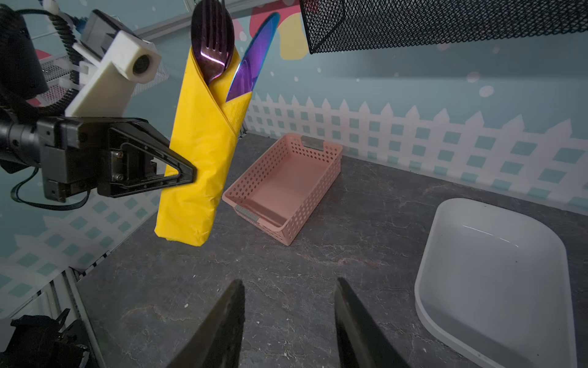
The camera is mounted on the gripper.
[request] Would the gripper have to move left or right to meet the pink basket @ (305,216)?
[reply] The pink basket @ (305,216)? right.
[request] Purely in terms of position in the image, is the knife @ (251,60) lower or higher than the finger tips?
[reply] The knife @ (251,60) is higher in the image.
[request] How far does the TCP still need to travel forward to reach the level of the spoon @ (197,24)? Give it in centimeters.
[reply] 14.9 cm forward.
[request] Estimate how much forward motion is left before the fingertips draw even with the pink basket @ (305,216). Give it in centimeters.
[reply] 35.3 cm more.
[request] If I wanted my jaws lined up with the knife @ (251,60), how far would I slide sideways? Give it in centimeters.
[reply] Looks like 3.0 cm to the left.
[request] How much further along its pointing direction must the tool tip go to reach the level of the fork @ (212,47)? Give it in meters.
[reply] Still 0.145 m.
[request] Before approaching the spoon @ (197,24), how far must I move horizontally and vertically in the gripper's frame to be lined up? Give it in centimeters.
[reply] The sideways and vertical offset from the gripper's axis to the spoon @ (197,24) is 7.4 cm to the left and 11.7 cm up.
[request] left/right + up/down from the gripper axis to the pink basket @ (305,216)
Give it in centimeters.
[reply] Move the gripper 4.7 cm to the right and 22.7 cm down.
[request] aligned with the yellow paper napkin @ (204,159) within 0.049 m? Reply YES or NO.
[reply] NO
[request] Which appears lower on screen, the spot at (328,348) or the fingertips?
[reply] The spot at (328,348) is lower in the frame.
